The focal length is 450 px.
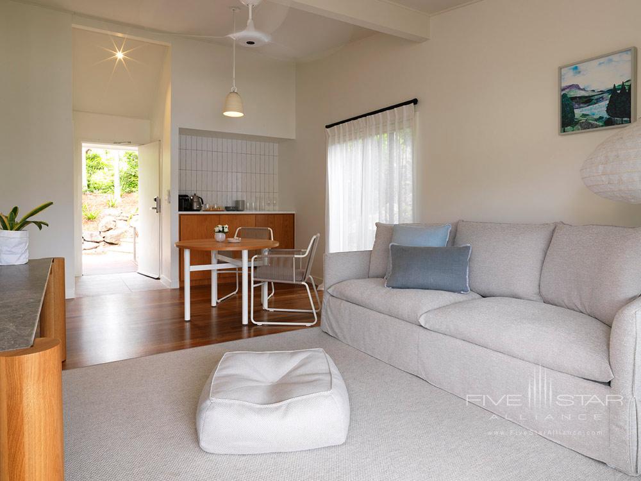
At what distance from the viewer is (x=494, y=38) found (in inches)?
143

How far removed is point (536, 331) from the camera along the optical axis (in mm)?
2059

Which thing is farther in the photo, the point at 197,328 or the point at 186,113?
the point at 186,113

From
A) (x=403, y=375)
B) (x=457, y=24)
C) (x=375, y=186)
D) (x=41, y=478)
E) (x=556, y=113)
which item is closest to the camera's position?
(x=41, y=478)

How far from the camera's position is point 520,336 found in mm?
2088

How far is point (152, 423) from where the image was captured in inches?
82.3

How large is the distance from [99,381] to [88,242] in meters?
9.22

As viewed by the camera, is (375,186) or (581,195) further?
(375,186)

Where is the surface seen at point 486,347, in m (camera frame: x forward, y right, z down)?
(2.24, 0.83, 0.53)

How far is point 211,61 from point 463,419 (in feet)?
17.1

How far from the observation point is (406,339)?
107 inches

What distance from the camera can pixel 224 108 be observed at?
4695 millimetres

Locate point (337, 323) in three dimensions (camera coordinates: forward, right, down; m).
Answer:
(3.43, 0.13, 0.63)

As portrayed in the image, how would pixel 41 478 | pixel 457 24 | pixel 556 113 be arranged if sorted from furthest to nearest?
1. pixel 457 24
2. pixel 556 113
3. pixel 41 478

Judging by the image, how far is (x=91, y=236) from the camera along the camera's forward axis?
10820mm

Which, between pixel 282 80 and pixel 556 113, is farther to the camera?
pixel 282 80

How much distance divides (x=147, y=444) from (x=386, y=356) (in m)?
1.55

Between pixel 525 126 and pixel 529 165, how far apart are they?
12.1 inches

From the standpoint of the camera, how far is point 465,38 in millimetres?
3873

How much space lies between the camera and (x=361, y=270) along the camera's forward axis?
11.9ft

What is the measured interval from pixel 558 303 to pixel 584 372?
0.73 m

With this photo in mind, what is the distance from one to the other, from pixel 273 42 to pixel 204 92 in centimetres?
108

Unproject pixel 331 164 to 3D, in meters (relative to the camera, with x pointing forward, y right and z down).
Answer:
(5.50, 0.13, -0.93)
